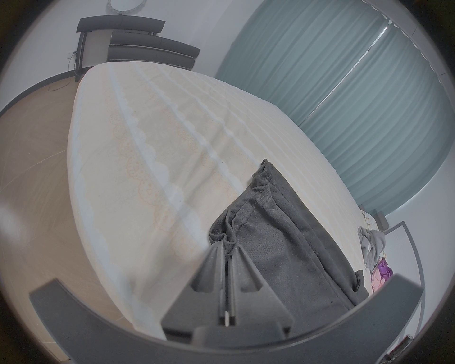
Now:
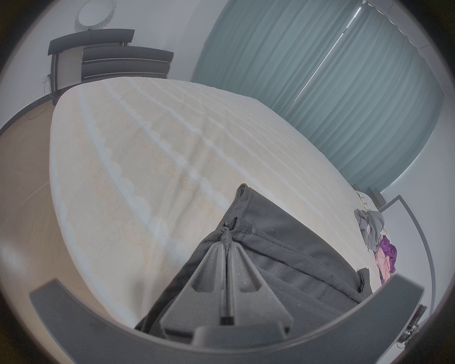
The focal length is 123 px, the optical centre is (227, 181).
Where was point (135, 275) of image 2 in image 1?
[140, 235]
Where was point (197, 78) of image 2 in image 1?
[220, 77]
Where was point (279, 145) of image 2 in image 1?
[293, 149]
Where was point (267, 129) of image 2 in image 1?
[283, 133]
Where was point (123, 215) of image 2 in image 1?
[140, 176]
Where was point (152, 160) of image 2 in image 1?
[176, 135]
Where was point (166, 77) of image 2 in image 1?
[191, 71]
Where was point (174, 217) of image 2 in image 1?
[191, 187]
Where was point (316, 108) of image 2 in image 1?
[333, 122]
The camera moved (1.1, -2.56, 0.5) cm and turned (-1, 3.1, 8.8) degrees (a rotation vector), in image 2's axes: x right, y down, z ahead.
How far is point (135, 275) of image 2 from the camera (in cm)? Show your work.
Match in image 1: (140, 235)
Lens distortion: too large to triangulate
Depth ≈ 6.9 cm
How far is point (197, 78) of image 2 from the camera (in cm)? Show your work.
Match in image 1: (220, 77)
Lens distortion: too large to triangulate
Depth ≈ 170.4 cm
